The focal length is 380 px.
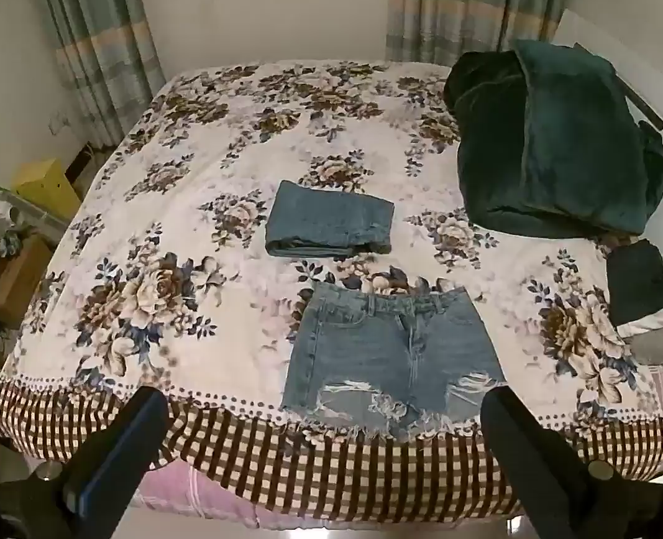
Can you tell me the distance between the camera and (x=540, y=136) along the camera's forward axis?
0.928 m

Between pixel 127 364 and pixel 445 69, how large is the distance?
1.815 m

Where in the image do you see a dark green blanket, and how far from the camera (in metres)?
[556, 147], 0.905 metres

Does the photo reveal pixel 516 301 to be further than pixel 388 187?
No

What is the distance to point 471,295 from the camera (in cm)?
91.4

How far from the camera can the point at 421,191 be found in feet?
3.730

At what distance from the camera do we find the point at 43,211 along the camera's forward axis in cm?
155.3

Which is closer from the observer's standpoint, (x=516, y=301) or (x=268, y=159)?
(x=516, y=301)

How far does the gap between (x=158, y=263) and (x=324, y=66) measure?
127.0 cm

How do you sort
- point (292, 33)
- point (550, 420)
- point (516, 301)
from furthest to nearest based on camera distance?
1. point (292, 33)
2. point (516, 301)
3. point (550, 420)

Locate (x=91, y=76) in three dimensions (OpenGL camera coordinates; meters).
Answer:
(-1.509, 1.241, -1.836)

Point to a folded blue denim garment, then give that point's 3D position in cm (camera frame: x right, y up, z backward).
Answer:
(329, 220), at (-0.5, 13.2, -102.3)

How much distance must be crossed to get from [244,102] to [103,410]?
1297 mm

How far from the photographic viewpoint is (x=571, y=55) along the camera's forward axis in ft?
3.237

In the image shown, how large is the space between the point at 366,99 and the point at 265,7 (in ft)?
3.080

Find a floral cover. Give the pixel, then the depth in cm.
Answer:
[208,203], 112.3 cm

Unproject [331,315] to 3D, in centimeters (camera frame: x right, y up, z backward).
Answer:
(0.0, -10.7, -88.2)

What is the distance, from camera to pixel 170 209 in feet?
3.675

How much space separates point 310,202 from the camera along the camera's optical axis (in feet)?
3.498

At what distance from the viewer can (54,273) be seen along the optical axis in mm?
1009
